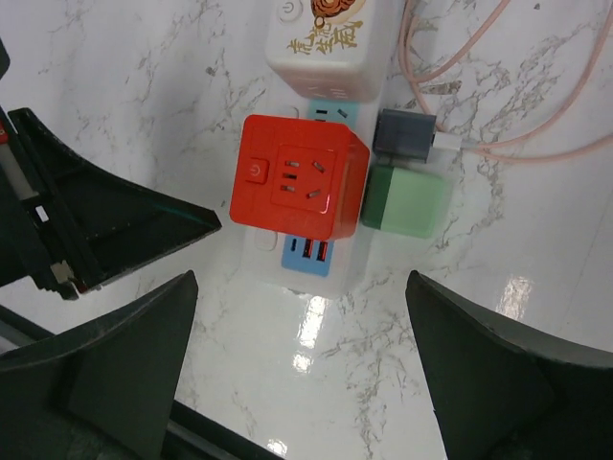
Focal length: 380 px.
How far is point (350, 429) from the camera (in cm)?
27.6
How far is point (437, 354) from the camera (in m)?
0.117
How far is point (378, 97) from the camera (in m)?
0.234
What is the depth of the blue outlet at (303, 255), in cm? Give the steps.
True span ≈ 3.3 cm
Edge pixels: (283, 252), (331, 260)
Span in pixels = sqrt((331 - 283)^2 + (260 - 252)^2) = 49 px
Distance from the camera = focal length * true span / span in pixels = 380 * 3.3 / 49 = 25.6 cm
